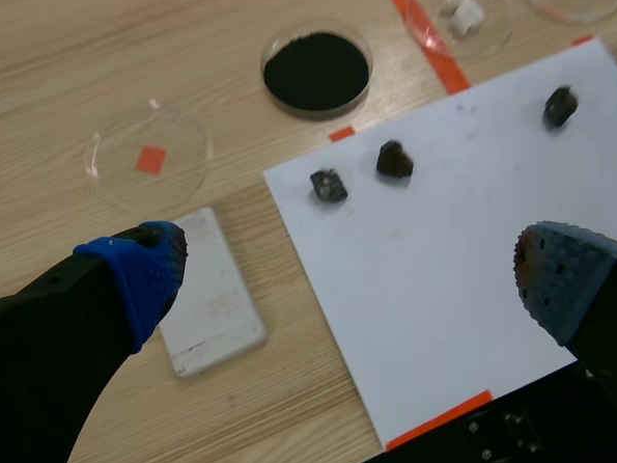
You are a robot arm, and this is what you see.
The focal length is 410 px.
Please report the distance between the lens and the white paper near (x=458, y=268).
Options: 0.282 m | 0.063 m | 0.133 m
0.282 m
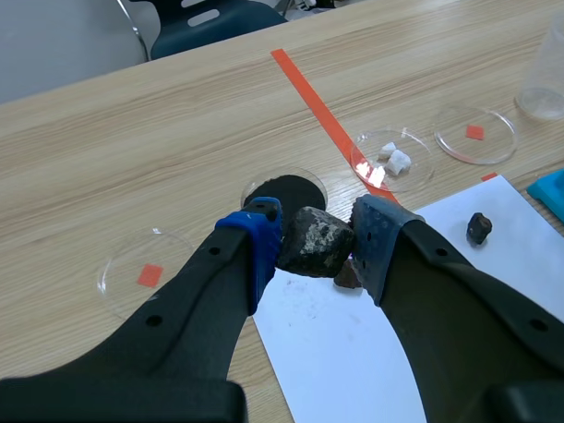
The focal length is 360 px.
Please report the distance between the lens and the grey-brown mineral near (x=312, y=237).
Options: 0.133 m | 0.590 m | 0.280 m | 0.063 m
0.133 m
